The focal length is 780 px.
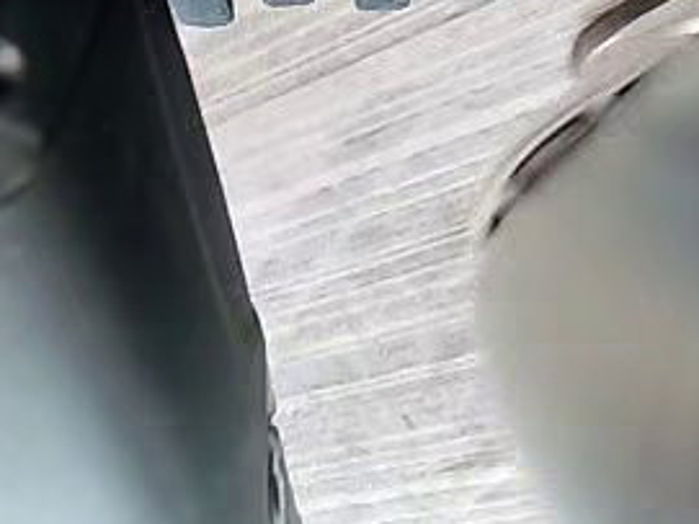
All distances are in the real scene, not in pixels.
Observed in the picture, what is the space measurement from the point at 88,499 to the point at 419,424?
713mm

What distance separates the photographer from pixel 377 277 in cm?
70.7

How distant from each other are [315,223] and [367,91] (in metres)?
0.133

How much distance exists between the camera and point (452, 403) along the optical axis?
0.734 metres

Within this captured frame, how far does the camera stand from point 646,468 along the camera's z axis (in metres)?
0.190

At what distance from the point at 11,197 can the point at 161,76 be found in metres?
0.019

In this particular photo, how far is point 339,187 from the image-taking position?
0.683 meters

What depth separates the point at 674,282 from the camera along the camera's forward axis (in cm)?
19.6

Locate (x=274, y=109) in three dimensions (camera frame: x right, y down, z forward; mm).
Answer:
(-67, -133, 672)

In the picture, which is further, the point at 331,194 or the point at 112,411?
the point at 331,194

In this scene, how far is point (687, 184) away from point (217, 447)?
18.2 cm

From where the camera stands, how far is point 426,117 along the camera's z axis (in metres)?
0.635

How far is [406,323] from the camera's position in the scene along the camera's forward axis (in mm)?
717

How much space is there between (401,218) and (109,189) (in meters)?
0.632

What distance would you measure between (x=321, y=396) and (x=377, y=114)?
286mm

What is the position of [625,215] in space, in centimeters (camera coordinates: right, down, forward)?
(7.9, -1.4, 22.6)

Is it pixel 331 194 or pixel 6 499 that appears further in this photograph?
pixel 331 194

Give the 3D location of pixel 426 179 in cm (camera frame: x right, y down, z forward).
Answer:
(6.4, -7.0, 65.7)

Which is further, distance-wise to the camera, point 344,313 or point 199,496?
point 344,313

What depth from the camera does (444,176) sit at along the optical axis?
2.138 ft

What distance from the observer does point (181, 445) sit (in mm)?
60
